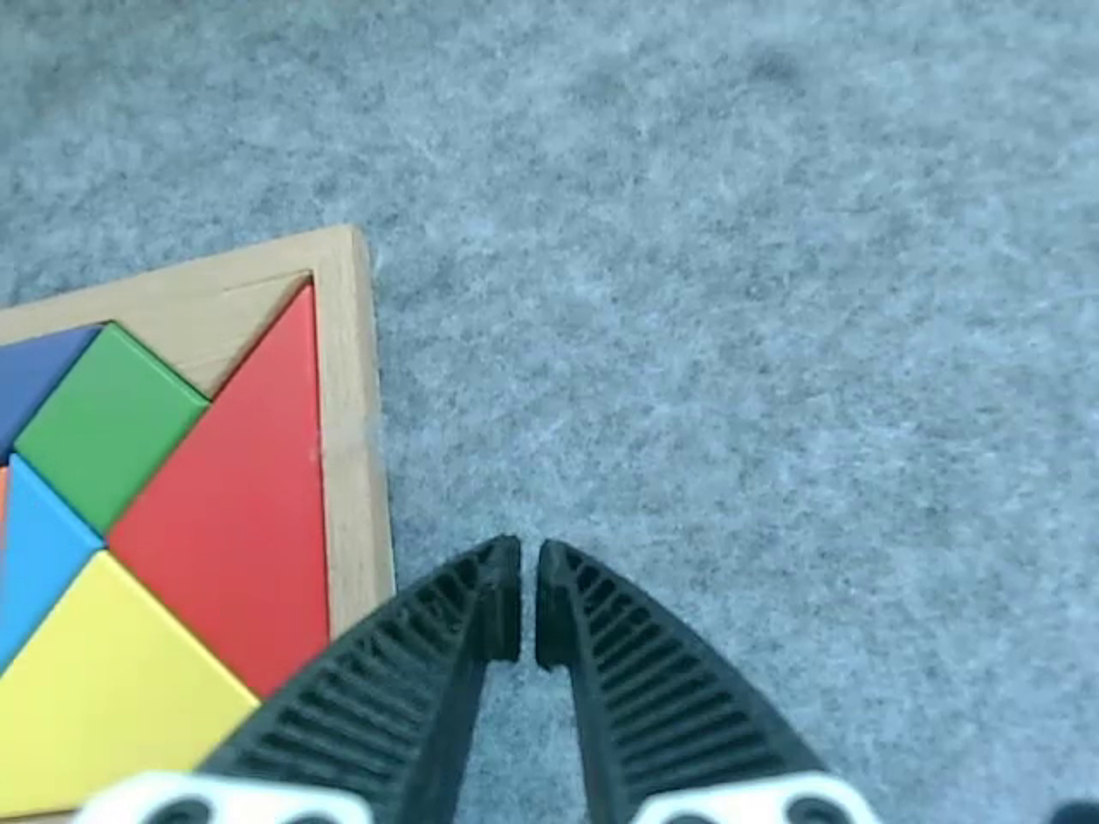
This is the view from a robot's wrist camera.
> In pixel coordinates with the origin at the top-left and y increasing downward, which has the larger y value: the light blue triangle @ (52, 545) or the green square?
the light blue triangle
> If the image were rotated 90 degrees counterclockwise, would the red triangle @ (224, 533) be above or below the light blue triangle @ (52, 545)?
above
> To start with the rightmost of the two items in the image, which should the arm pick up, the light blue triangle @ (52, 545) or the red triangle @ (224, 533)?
the red triangle
